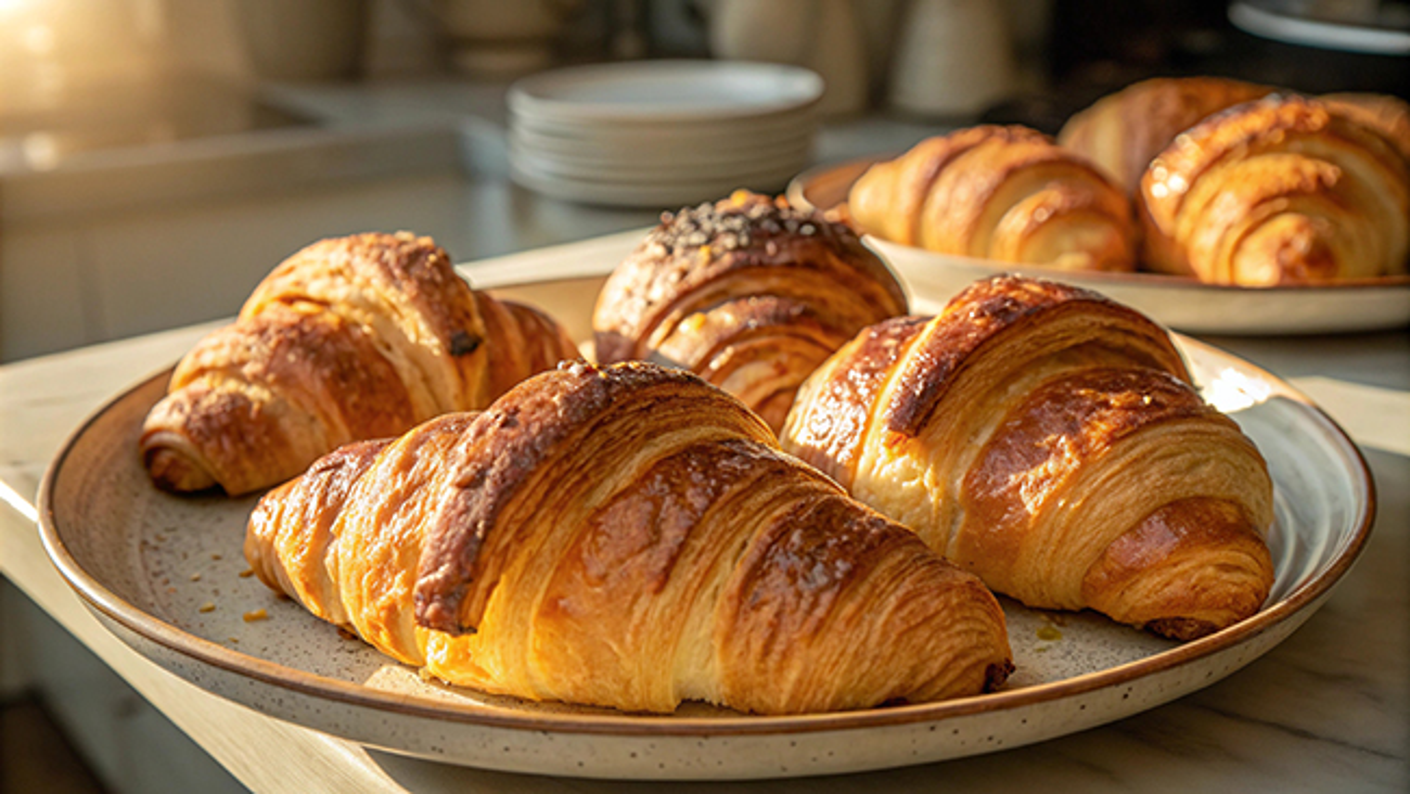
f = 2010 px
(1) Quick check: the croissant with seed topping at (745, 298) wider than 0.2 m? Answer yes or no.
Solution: no
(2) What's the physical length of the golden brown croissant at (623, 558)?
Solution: 0.163 m
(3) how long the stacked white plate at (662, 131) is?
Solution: 0.148 m
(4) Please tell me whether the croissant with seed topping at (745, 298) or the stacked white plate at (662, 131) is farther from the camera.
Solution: the stacked white plate
